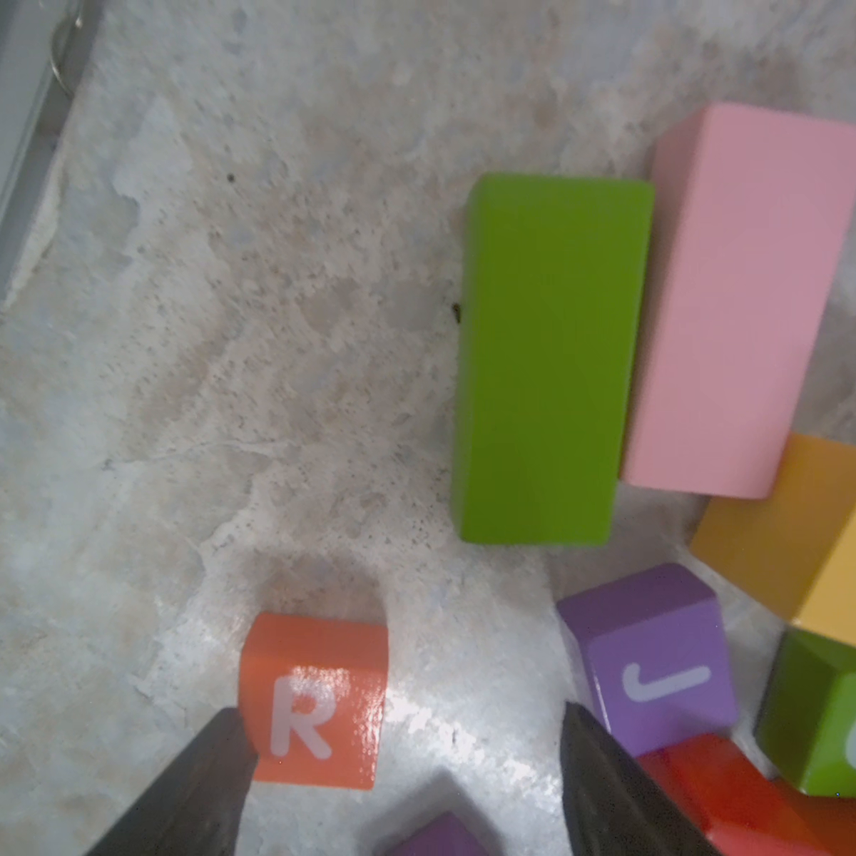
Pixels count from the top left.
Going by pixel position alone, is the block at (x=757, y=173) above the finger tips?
Yes.
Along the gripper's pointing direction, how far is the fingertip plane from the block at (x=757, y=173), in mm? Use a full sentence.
The remaining forward travel before the fingers are even with the block at (x=757, y=173) is 28 mm.
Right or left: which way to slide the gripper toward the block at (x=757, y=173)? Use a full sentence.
Relative to my fingers, the block at (x=757, y=173) is on my right.
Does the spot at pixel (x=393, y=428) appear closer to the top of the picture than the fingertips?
Yes.
